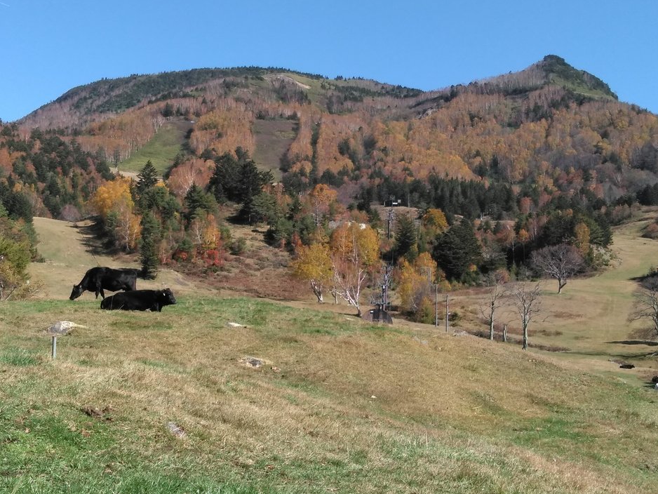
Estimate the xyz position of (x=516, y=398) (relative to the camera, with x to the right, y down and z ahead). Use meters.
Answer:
(7.07, 5.72, 24.51)

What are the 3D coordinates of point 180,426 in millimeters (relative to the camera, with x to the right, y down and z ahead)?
(-2529, 3066, 10813)

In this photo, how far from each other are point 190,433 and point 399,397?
1130cm

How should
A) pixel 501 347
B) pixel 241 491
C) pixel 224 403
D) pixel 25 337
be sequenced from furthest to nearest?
pixel 501 347 → pixel 25 337 → pixel 224 403 → pixel 241 491

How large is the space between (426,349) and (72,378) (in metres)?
19.0

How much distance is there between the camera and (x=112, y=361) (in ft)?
50.2

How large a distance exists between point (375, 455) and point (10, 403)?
626 centimetres

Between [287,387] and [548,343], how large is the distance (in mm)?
63800

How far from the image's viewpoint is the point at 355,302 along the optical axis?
67.0 meters

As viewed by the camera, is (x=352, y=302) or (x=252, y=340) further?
(x=352, y=302)

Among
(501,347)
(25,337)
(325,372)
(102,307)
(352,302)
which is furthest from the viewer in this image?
(352,302)

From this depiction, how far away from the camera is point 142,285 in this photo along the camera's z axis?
63.9m

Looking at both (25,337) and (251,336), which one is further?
(251,336)

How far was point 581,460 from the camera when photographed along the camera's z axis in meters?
17.1

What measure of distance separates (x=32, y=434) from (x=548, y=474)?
9.16 metres

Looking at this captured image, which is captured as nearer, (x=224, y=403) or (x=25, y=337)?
(x=224, y=403)

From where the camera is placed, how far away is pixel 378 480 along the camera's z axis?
10.3m

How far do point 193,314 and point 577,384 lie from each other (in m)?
16.8

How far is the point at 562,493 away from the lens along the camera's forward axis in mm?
11132

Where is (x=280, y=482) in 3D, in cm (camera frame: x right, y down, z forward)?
(-72, 343, 933)

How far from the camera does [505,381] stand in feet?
86.4

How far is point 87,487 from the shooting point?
7710 mm

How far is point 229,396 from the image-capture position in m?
14.1
